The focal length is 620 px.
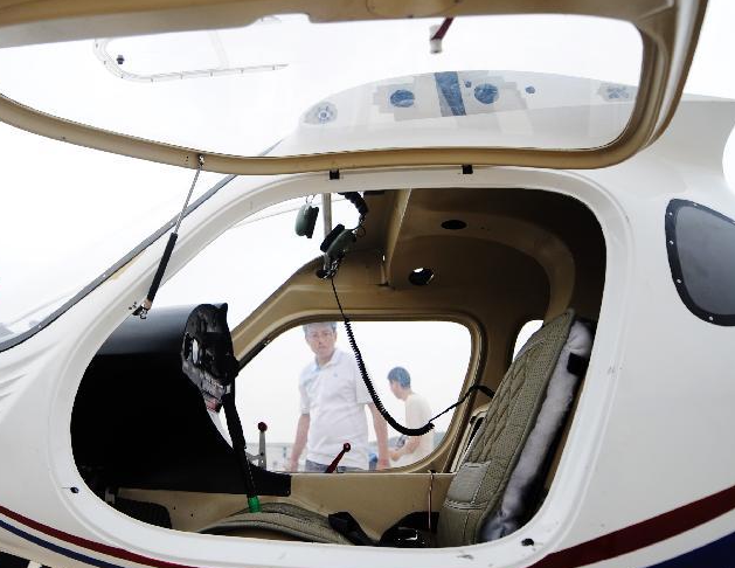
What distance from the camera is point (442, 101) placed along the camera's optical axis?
1.67m

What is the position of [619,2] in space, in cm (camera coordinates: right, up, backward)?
(37, 42, -89)

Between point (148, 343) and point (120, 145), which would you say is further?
point (148, 343)

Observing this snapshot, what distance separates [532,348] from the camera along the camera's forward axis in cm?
221

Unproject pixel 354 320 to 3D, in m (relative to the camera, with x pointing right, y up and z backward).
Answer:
(-0.07, -0.21, -3.58)

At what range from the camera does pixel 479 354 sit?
371 centimetres

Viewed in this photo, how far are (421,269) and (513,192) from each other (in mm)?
827

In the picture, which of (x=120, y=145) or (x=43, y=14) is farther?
(x=120, y=145)

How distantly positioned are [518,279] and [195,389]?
6.84ft

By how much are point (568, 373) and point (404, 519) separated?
1062 mm

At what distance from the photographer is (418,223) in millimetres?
2982

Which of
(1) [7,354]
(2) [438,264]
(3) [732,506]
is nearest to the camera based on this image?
(3) [732,506]

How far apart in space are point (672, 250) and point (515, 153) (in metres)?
0.50

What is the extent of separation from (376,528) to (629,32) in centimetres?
223

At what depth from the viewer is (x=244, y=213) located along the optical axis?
6.42 ft

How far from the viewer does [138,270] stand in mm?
1871

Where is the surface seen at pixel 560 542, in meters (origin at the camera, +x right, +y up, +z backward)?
(0.46, -0.61, -1.51)

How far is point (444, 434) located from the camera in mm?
3532

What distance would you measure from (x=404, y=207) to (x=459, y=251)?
1.95 feet

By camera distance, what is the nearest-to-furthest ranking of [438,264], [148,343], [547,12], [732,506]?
[547,12] < [732,506] < [148,343] < [438,264]

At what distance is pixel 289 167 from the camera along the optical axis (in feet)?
5.75

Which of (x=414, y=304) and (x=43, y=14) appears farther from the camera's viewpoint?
(x=414, y=304)

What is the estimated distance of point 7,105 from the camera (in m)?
1.36
